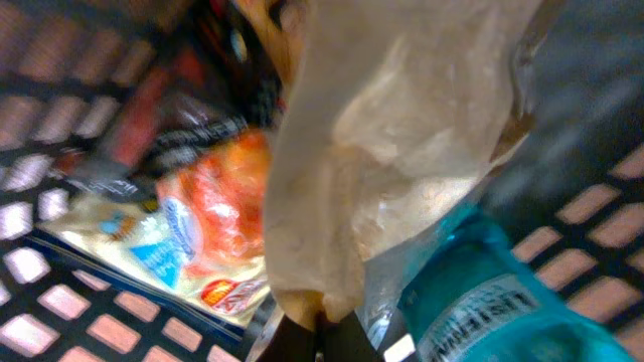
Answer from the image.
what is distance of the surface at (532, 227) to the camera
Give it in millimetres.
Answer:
199
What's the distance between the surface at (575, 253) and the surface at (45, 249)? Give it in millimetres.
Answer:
288
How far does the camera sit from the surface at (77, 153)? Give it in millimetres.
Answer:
173
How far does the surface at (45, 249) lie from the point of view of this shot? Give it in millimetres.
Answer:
180
